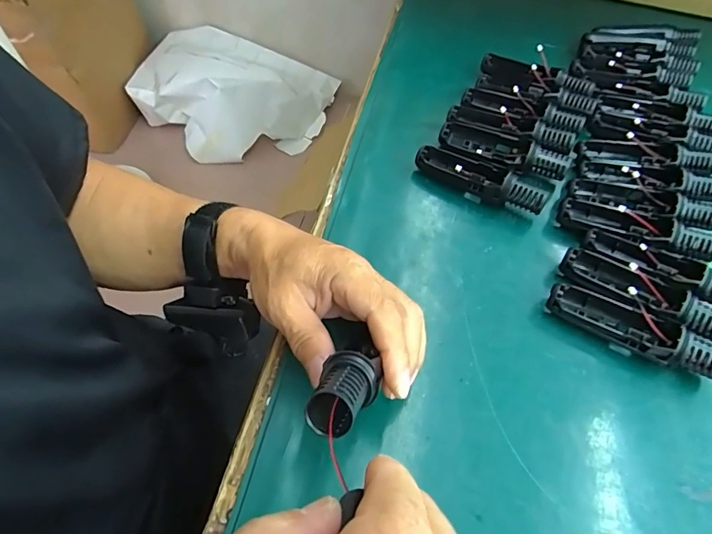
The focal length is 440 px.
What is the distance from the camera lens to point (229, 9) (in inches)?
60.70

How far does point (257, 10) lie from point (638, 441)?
169.1 cm

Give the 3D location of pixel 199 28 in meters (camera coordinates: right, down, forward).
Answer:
(-0.558, -0.850, 1.581)

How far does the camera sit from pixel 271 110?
1.473 meters

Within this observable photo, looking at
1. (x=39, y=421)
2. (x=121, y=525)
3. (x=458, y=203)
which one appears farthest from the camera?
(x=458, y=203)

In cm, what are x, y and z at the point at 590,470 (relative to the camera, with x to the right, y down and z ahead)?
(15.1, 13.1, 28.6)

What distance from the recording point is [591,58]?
1.697 ft

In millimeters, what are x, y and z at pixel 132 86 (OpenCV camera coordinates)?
(-757, -611, 1502)

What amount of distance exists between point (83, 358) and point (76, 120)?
0.628 ft

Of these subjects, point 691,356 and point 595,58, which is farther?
point 595,58

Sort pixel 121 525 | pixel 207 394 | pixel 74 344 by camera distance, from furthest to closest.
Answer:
pixel 207 394 > pixel 121 525 > pixel 74 344

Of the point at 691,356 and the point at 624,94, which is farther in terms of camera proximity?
the point at 624,94

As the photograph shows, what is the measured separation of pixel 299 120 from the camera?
1549 mm

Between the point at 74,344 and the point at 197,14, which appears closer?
the point at 74,344

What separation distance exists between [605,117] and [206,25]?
1534mm

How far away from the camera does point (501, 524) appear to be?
0.269 meters

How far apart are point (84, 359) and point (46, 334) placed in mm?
36

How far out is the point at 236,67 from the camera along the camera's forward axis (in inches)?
57.89

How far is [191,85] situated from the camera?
142.4 centimetres

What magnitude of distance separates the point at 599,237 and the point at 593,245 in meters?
0.017

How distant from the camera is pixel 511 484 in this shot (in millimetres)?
282

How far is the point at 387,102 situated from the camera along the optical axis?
19.77 inches

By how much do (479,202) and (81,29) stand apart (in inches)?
60.42
